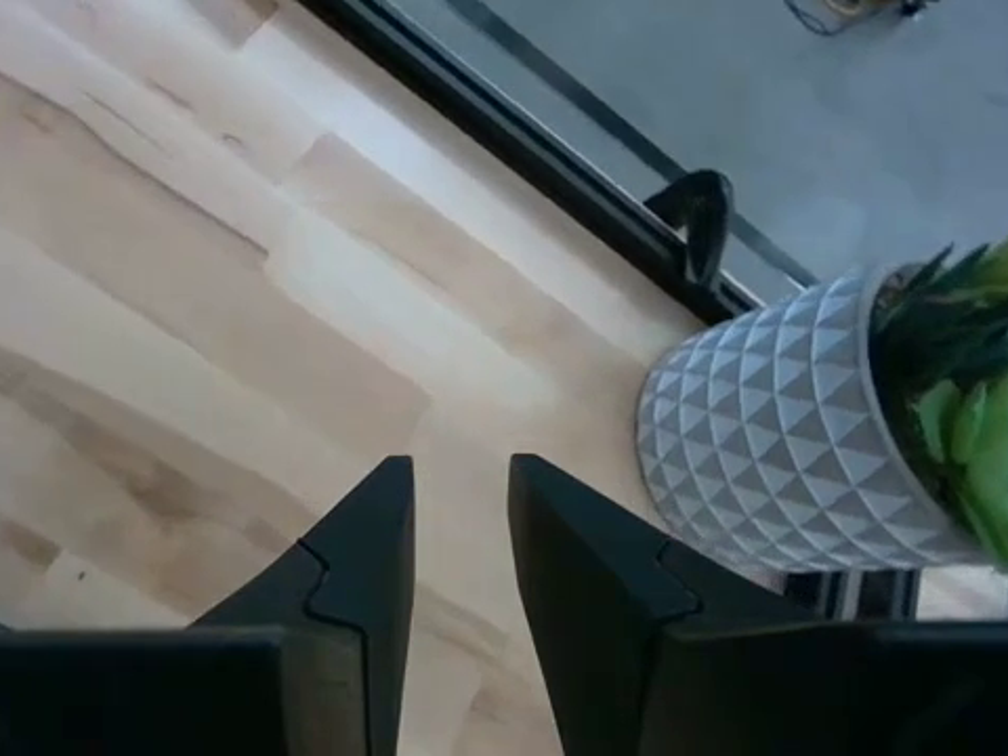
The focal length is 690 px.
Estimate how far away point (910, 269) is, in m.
0.277
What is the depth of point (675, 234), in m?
0.393
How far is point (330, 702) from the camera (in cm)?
4.1
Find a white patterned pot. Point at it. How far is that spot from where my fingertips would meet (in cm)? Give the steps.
Where the fingertips would meet: pixel (476, 492), depth ≈ 10.9 cm
White patterned pot: pixel (784, 486), depth ≈ 28.4 cm
Ahead = object depth - fingertip depth = 28.4 - 10.9 = 17.5 cm
Right of the fingertips ≈ 14.6 cm
Down from the fingertips ≈ 2.8 cm
Total distance = sqrt(ahead^2 + right^2 + down^2) = sqrt(17.5^2 + 14.6^2 + 2.8^2) = 23.0 cm
